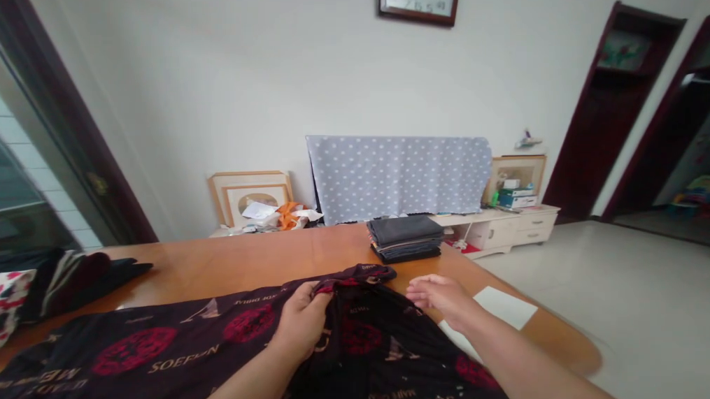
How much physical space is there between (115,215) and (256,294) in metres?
1.390

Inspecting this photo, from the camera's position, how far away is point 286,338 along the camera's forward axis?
276 mm

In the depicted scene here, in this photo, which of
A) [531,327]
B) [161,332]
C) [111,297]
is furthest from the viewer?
[111,297]

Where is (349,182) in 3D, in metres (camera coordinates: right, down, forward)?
(-0.029, -0.138, 1.457)

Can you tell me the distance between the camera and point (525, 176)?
1966mm

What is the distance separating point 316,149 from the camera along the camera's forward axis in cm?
133.8

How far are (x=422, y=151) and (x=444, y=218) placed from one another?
683 millimetres

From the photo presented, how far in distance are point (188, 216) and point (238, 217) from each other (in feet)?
1.317

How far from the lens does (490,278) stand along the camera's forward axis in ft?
1.690

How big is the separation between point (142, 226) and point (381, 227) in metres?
1.547

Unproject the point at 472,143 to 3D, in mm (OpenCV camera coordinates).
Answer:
(859, -533, 1611)

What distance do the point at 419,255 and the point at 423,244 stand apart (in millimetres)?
62

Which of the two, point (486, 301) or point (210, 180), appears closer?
point (486, 301)

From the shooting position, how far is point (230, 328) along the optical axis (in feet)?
1.303

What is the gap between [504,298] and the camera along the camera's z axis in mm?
436

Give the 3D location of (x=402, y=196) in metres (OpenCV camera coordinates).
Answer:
(0.349, -0.021, 1.591)

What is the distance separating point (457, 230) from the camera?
2063 millimetres

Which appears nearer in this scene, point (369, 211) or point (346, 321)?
point (346, 321)

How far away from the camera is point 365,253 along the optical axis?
2.322ft

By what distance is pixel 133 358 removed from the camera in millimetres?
359

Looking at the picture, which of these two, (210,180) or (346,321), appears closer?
(346,321)

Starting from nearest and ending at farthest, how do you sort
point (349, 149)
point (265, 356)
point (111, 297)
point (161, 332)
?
point (265, 356)
point (161, 332)
point (111, 297)
point (349, 149)

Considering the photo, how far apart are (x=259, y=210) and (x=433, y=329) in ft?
4.852
